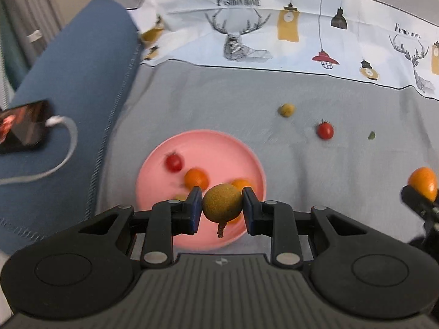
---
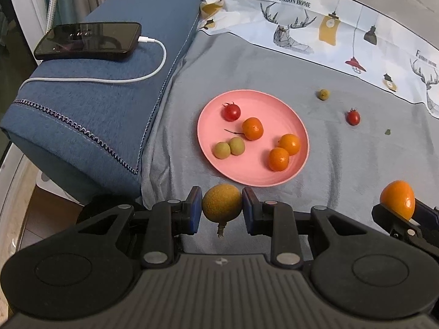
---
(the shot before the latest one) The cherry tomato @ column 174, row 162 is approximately 1.3 inches in width.
